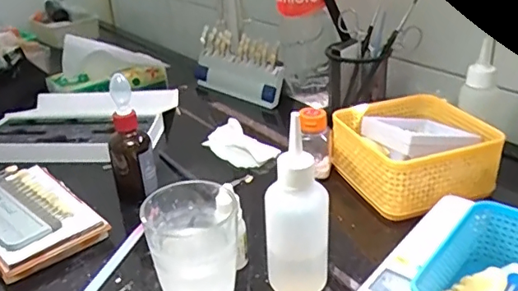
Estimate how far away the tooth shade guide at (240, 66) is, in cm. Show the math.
Edges: (199, 54), (283, 83)
Real size ≈ 13.6 cm
Size in the image = √((283 - 199)² + (83 - 54)²) = 89 px
Focal length ≈ 520 px
Depth = focal length × real size / size in the image = 520 × 13.6 / 89 = 79.5 cm
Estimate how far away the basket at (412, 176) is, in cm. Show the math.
Edges: (331, 156), (501, 156)
Real size ≈ 17.6 cm
Size in the image = 501 - 331 = 170 px
Depth = focal length × real size / size in the image = 520 × 17.6 / 170 = 53.8 cm
